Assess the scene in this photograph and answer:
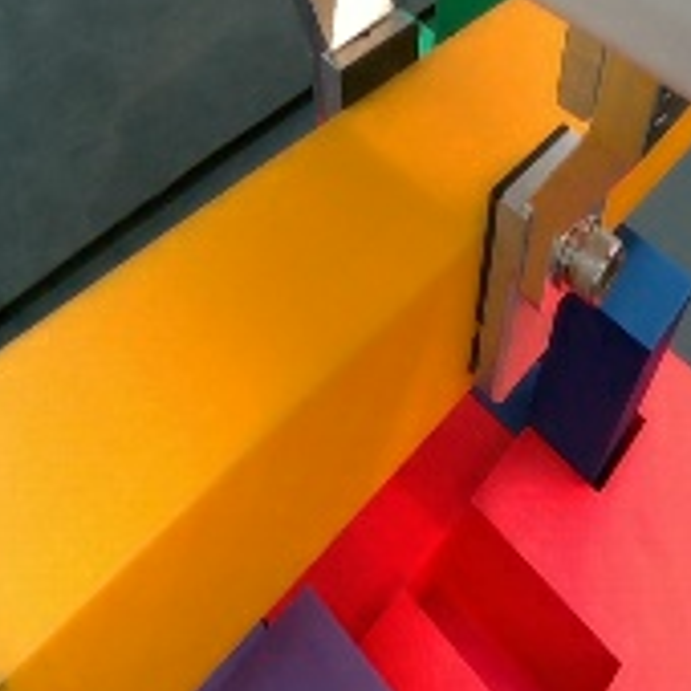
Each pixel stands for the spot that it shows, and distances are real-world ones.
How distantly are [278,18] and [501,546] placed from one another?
0.950ft

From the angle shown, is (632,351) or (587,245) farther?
(632,351)

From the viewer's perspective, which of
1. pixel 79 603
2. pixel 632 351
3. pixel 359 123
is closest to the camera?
pixel 79 603

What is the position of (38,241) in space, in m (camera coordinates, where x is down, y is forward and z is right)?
(-0.038, 0.331, -0.152)

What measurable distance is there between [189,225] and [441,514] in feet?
0.456

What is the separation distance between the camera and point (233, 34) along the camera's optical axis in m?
0.384

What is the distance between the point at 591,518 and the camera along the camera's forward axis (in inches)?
8.25

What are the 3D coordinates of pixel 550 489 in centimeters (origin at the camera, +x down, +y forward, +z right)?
(3.8, 21.5, 7.2)

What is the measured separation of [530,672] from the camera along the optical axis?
22.7cm

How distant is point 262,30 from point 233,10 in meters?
0.018

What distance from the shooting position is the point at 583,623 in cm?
19.2

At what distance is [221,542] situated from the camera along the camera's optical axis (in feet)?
0.308

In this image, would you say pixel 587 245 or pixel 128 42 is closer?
pixel 587 245

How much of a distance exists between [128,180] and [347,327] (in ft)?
0.933

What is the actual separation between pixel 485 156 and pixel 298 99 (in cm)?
31.5

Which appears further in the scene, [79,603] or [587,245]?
[587,245]

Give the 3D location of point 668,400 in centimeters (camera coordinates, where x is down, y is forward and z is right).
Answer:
(1.6, 23.3, 12.3)

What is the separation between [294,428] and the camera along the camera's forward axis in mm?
96

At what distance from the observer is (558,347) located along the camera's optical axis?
0.202 m

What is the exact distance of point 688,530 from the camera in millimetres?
207

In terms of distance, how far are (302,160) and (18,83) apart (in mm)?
263

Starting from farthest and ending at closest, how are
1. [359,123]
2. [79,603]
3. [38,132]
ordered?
[38,132] > [359,123] > [79,603]

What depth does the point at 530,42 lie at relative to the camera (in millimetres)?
146
